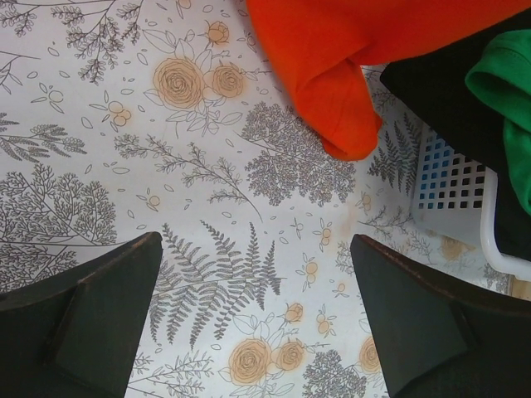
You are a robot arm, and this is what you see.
- side offset from the gripper to the white basket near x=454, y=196 (centimetres): right by 18.4
- jaw tip to the orange cloth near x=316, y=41 distance (centimetres): 19.8
- forward reach from the jaw tips to the white basket (centimetres): 11.7
